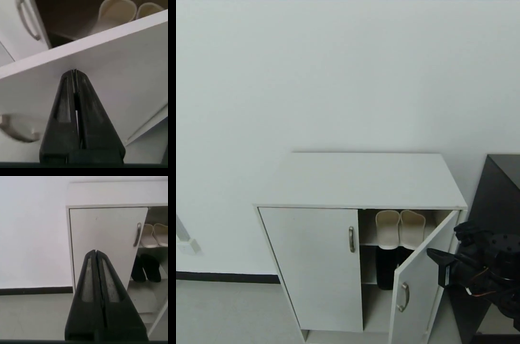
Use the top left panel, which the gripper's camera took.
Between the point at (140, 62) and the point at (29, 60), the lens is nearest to the point at (29, 60).
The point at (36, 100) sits two hundred twenty-six millimetres from the camera.
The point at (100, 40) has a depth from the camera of one hundred sixty-nine millimetres.
